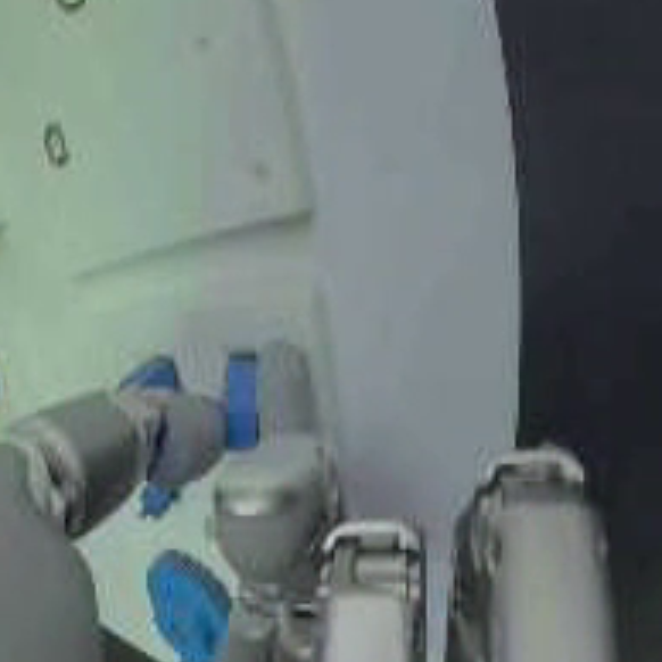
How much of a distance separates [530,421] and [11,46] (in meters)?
0.20

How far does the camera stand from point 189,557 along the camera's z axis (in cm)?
20.7

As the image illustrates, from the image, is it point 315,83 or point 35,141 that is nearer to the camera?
point 315,83

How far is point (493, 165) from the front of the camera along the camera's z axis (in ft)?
0.35

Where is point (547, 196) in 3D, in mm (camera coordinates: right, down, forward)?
(50, -26, 105)

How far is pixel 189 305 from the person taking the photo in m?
0.15

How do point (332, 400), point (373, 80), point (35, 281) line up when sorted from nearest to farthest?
point (373, 80) → point (332, 400) → point (35, 281)

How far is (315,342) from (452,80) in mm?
66

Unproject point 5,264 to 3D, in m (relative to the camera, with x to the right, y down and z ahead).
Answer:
(-0.154, -0.034, 0.193)

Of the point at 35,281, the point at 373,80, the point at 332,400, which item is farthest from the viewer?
the point at 35,281

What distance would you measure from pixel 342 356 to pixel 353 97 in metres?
0.06

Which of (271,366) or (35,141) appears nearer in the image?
(271,366)

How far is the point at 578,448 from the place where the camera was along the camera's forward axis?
0.12 metres

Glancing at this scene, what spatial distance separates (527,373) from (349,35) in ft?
0.25

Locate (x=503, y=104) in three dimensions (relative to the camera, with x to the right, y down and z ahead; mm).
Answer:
(39, -41, 102)

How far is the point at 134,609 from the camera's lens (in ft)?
0.86

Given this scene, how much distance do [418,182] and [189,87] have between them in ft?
0.21

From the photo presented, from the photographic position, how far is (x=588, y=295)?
107mm

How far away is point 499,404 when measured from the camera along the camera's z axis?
122 millimetres

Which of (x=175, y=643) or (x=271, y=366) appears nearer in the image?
(x=271, y=366)

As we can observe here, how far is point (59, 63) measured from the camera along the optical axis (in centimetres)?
13.5

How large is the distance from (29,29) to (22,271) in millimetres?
94

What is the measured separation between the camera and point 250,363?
0.14m
